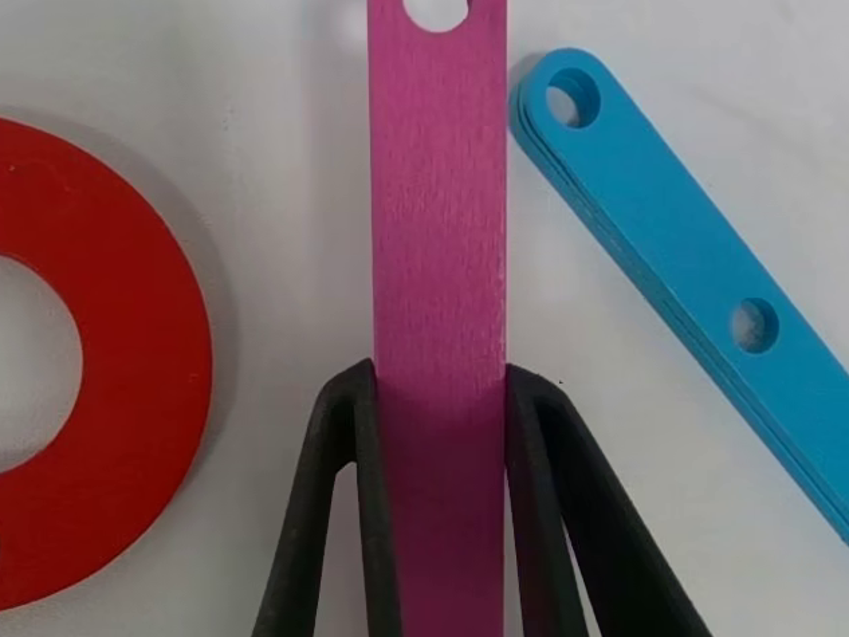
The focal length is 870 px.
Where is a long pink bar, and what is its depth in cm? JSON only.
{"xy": [440, 208], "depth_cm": 11.6}
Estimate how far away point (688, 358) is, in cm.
15.7
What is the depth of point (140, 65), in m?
0.134
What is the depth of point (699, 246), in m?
0.151
